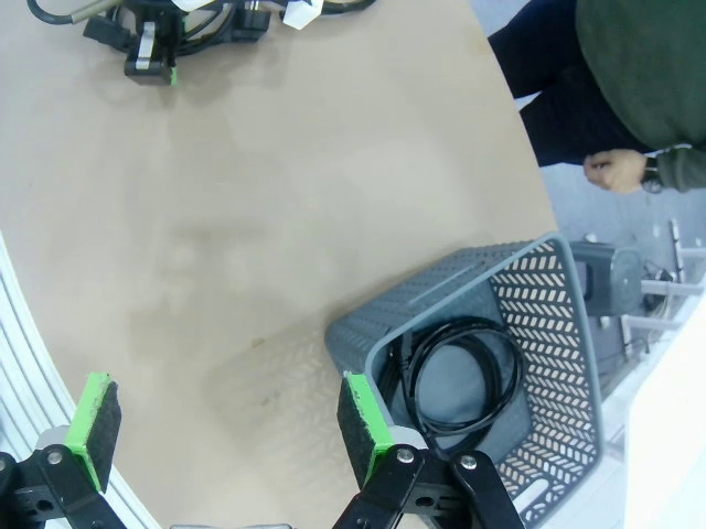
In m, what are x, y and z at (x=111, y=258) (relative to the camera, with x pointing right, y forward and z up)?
(-0.210, 0.305, 0.012)

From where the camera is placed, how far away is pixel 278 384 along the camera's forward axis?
1.175 feet

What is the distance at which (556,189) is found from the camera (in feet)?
5.27

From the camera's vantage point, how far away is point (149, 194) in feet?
1.03

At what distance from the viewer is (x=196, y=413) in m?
0.33

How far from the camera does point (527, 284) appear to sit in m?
0.40

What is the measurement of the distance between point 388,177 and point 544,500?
407 millimetres

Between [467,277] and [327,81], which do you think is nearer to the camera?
[467,277]

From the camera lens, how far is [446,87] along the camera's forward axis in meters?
0.41

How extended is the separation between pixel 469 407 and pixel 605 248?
4.005 feet

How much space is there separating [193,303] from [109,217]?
109mm

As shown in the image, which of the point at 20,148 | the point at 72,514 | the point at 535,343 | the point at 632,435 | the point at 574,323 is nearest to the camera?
the point at 72,514

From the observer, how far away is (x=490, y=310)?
0.45 m

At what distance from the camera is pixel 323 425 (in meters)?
0.37

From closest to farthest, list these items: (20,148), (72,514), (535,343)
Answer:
(72,514)
(20,148)
(535,343)

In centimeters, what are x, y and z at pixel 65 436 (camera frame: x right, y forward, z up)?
(-7.7, 8.1, -4.4)

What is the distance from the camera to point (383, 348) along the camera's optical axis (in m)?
0.40

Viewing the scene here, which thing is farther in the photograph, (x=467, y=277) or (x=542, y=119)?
(x=542, y=119)

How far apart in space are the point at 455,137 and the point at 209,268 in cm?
29.1

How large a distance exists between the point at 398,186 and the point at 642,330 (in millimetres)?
2195

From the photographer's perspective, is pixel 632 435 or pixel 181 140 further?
pixel 632 435

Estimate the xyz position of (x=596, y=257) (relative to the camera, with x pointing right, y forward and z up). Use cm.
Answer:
(92.4, 132.6, 5.8)

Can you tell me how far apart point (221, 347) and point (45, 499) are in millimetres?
277
